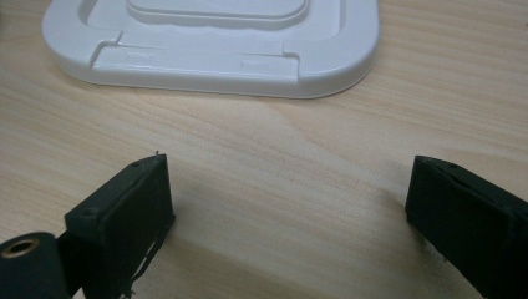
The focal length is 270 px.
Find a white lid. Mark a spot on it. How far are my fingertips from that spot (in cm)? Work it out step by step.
Where the fingertips would meet: pixel (285, 165), depth ≈ 11.2 cm
White lid: pixel (275, 47), depth ≈ 13.1 cm
Ahead = object depth - fingertip depth = 13.1 - 11.2 = 1.9 cm
Right of the fingertips ≈ -0.3 cm
Down from the fingertips ≈ -5.6 cm
Straight-line distance = √(ahead² + right² + down²) = √(1.9² + (-0.3)² + (-5.6)²) = 5.9 cm
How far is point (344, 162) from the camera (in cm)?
10.9
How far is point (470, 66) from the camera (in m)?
0.133
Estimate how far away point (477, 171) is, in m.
0.107
